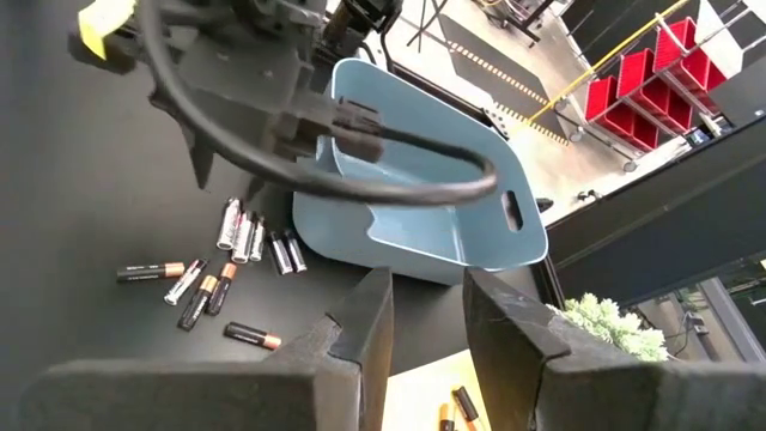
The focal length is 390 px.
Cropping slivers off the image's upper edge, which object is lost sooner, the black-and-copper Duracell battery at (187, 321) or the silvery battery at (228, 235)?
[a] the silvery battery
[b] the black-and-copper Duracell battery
a
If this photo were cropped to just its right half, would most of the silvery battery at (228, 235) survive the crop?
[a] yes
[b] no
b
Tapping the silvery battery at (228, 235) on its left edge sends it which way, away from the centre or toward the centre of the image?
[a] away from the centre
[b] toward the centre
b
